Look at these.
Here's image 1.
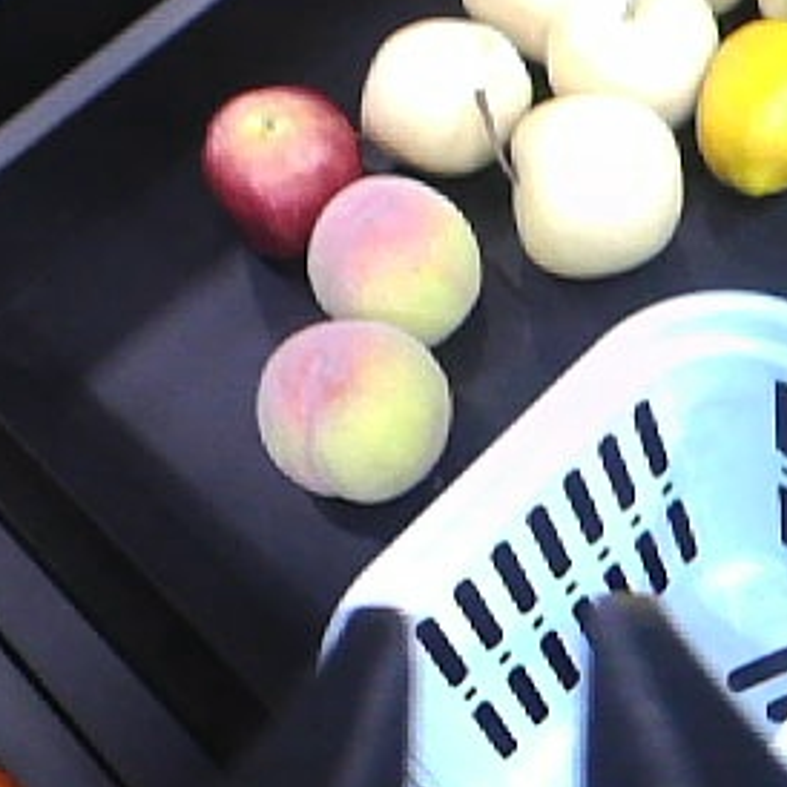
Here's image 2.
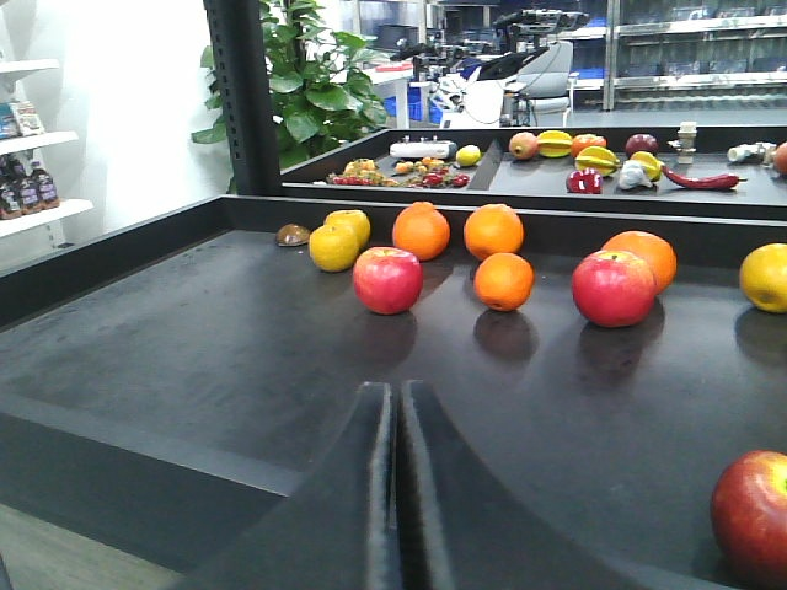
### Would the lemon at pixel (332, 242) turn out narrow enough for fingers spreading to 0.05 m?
No.

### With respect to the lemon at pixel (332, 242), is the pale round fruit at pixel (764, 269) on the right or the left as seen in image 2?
Right.

